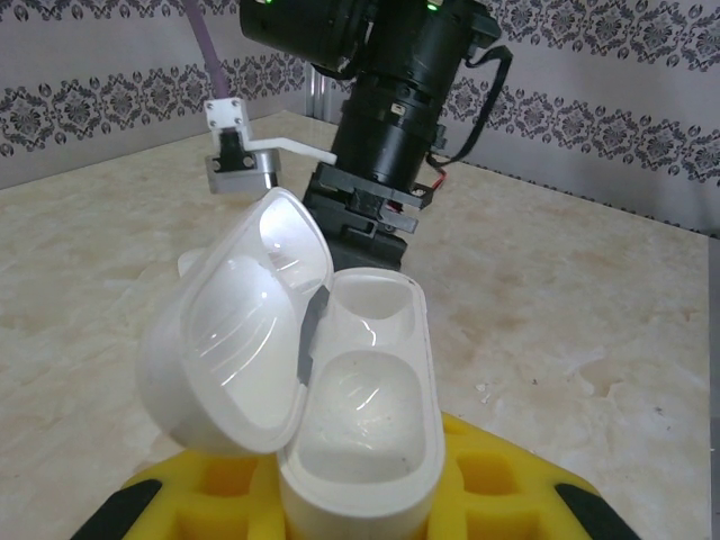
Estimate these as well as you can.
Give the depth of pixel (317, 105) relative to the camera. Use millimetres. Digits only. 892
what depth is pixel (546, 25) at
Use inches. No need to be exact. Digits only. 25
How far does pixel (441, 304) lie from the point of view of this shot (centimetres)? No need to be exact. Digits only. 40
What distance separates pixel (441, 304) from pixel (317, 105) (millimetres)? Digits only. 635
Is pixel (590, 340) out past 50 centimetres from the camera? No
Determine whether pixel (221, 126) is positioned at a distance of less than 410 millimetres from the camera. Yes
